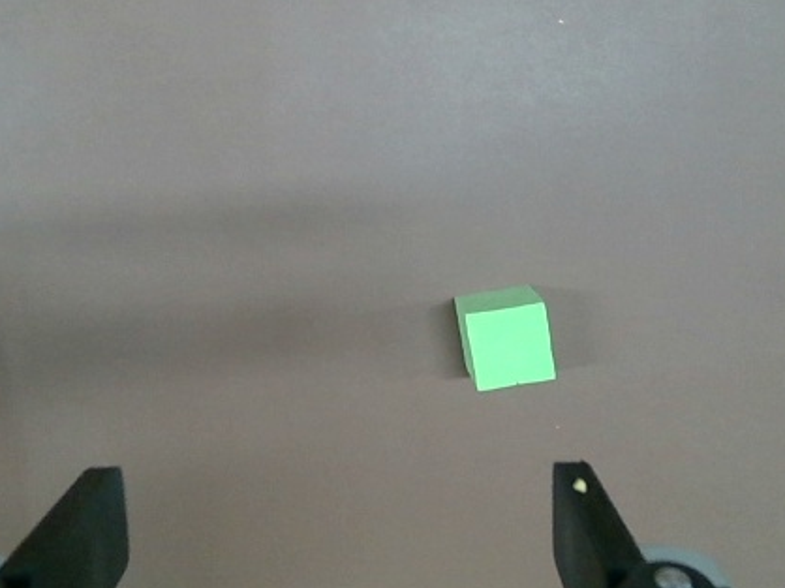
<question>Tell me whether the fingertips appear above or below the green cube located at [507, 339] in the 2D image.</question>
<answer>Below.</answer>
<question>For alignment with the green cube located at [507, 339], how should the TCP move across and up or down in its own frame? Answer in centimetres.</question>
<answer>Right: 10.1 centimetres and down: 7.7 centimetres.</answer>
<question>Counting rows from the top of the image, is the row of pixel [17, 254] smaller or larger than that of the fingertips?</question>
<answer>Smaller.</answer>
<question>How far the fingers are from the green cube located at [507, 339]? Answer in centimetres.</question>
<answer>38.2 centimetres.</answer>
